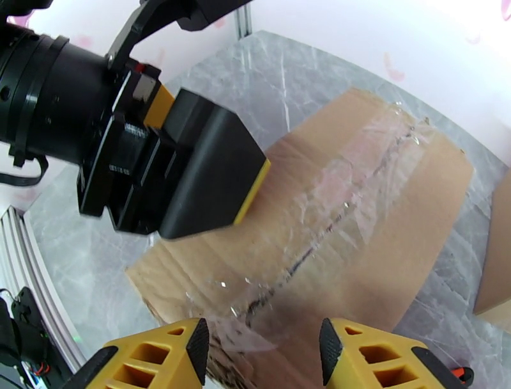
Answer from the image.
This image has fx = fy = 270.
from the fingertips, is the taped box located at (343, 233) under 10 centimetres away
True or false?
True.
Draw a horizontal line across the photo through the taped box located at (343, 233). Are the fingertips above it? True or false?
False.
